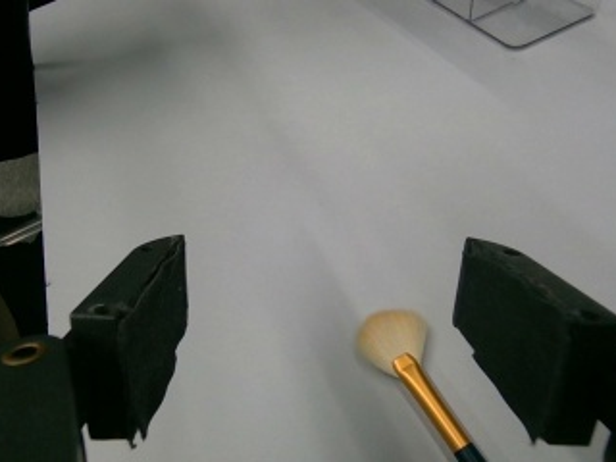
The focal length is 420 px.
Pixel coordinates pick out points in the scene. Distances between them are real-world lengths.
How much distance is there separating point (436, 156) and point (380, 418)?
13.2 centimetres

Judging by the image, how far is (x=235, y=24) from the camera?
351 millimetres

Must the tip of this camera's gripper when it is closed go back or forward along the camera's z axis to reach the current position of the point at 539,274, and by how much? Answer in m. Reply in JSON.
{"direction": "back", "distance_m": 0.032}

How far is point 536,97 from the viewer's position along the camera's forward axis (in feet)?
0.76

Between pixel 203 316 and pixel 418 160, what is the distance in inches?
5.30

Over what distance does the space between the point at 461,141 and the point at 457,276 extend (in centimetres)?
8.1

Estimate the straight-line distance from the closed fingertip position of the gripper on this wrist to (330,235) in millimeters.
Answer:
93

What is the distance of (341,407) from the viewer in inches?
6.25

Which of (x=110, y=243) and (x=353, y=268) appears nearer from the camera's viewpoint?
(x=353, y=268)

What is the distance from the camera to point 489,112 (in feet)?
0.76

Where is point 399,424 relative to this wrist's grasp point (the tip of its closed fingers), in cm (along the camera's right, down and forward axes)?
(3.1, 6.3, 3.9)

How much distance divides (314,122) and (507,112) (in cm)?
10.6

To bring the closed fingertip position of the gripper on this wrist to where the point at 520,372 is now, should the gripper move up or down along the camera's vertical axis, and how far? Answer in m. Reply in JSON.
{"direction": "down", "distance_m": 0.019}

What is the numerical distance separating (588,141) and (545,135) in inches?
0.70

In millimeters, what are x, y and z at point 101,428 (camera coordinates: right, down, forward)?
(-35, 33, 68)

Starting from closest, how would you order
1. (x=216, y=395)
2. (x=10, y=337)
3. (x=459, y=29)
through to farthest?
(x=216, y=395) → (x=459, y=29) → (x=10, y=337)

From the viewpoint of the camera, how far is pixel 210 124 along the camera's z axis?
27.7 centimetres

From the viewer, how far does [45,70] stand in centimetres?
37.2

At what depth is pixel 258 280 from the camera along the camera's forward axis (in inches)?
7.82

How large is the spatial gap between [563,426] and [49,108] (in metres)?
0.39

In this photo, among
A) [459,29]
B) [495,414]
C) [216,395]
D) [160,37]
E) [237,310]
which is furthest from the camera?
[160,37]

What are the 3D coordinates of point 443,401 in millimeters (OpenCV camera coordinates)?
(48, 60, 151)

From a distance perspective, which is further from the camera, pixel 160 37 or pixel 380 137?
pixel 160 37

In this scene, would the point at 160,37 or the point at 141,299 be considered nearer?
the point at 141,299

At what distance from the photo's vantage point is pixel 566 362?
0.221ft

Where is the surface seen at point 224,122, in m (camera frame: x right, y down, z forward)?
(-0.056, -0.073, 0.276)

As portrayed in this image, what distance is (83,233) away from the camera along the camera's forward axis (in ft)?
0.79
